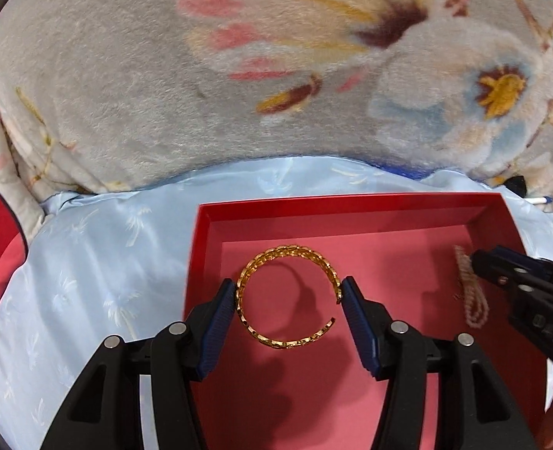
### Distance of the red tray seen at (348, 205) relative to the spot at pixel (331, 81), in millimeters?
roughly 95 mm

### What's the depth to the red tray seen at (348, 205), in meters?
roughly 0.149 m

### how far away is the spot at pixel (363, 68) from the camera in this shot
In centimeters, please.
roughly 13.8 cm

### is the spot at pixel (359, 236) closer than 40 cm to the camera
yes

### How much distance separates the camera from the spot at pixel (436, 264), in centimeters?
roughly 15.9 cm

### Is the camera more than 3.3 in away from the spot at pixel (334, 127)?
yes

